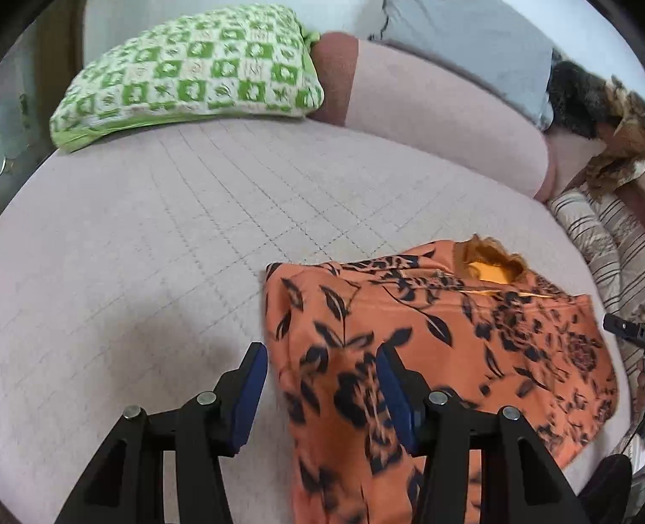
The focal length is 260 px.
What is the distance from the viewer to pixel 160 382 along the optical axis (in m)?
0.120

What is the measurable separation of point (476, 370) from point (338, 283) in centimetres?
11.5

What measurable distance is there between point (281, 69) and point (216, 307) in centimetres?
36.6

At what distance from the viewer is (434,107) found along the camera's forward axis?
459 mm

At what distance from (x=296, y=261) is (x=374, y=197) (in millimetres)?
146

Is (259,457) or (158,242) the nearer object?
(259,457)

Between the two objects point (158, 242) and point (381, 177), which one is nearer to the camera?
point (158, 242)

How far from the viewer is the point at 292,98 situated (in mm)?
356

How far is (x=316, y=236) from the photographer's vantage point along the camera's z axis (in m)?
0.229

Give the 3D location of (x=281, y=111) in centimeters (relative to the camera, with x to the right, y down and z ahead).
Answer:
(-6.6, -24.9, 37.5)

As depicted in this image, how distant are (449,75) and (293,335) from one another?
0.661 m

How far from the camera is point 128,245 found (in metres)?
0.178

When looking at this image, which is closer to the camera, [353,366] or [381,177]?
[353,366]

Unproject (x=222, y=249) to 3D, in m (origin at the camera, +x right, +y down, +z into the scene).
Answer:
(-0.079, -0.010, 0.196)

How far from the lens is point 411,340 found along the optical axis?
150mm

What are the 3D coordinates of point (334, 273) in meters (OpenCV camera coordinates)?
(0.008, 0.008, 0.176)

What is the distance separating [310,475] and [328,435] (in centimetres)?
2.3

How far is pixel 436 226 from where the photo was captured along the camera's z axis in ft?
0.955

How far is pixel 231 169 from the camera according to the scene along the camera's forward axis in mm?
276

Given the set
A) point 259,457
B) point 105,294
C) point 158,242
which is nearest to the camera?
point 259,457

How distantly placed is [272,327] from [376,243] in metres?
0.134

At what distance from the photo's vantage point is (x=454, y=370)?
143mm

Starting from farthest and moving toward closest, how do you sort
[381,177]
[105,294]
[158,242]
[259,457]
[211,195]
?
[381,177] → [211,195] → [158,242] → [105,294] → [259,457]
